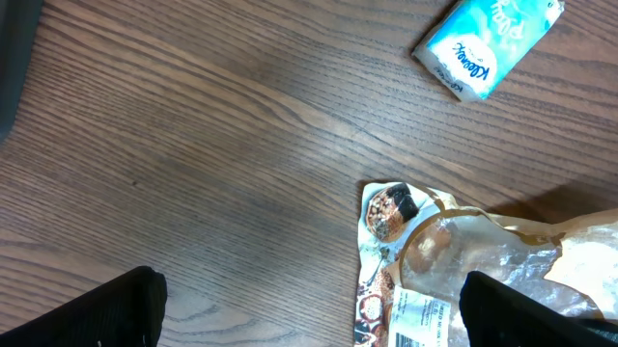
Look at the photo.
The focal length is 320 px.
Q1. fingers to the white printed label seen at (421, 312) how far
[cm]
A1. Around 16.2 cm, I'd say.

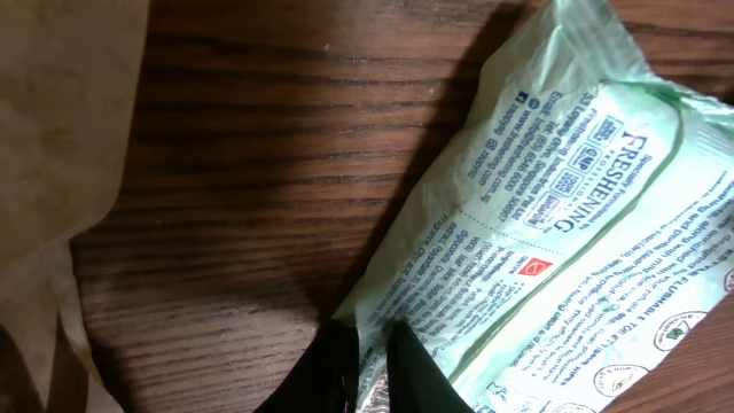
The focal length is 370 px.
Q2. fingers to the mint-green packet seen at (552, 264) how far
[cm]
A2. Around 5.2 cm, I'd say.

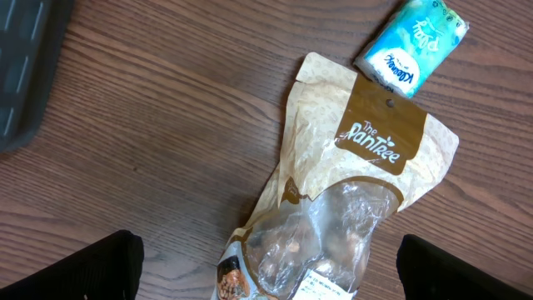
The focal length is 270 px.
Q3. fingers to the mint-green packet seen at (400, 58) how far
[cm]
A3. Around 18.7 cm, I'd say.

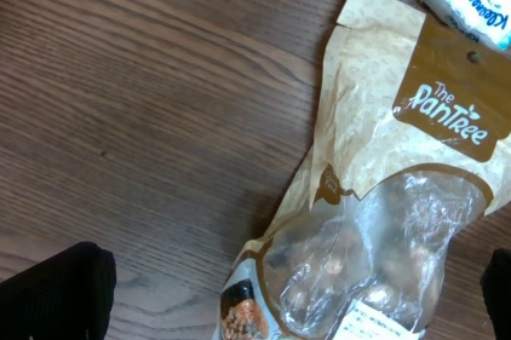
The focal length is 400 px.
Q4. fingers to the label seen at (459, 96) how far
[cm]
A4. Around 14.8 cm, I'd say.

